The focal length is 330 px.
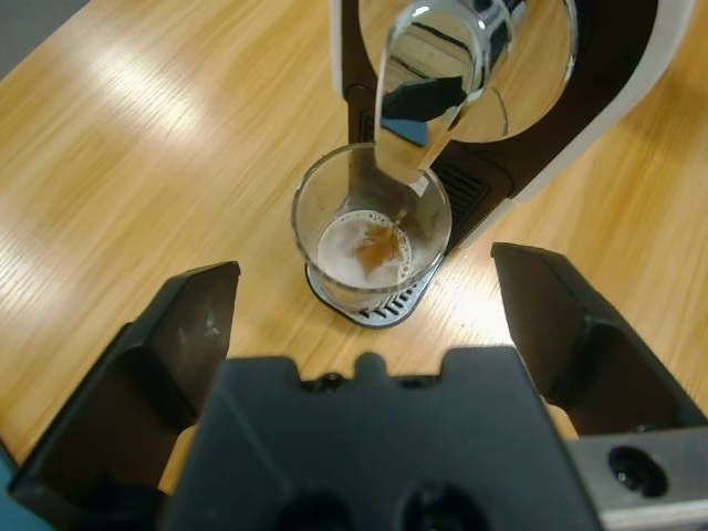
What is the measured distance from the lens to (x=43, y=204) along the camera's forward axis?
0.811 feet

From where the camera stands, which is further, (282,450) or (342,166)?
(342,166)

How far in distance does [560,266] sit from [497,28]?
6.2 centimetres

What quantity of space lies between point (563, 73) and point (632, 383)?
0.252ft

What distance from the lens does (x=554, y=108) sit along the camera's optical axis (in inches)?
3.91

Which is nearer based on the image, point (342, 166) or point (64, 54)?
point (342, 166)

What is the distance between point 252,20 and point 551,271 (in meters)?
0.350

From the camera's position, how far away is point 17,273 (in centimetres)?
23.5

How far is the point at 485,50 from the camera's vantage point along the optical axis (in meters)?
0.078

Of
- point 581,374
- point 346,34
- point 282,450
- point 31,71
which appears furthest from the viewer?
point 31,71

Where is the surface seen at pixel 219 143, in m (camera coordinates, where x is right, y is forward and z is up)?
(-0.115, 0.267, 0.117)

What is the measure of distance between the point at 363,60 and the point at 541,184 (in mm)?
85

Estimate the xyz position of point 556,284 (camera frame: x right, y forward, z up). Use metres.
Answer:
(0.051, 0.086, 0.001)

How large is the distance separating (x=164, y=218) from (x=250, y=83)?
138 millimetres

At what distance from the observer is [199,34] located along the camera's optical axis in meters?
0.289

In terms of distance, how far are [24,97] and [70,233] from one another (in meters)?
0.141

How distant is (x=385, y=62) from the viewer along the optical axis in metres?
0.088

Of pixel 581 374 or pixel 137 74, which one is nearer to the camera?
pixel 581 374

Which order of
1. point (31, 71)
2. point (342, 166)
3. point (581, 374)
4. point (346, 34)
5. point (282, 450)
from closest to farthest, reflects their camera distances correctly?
point (282, 450)
point (581, 374)
point (346, 34)
point (342, 166)
point (31, 71)

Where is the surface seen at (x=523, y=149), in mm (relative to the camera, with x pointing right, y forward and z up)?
(58, 118, 49)

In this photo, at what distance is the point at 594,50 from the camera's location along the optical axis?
3.21 inches

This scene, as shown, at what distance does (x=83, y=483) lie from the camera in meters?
0.058

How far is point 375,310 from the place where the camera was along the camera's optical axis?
21.9 cm
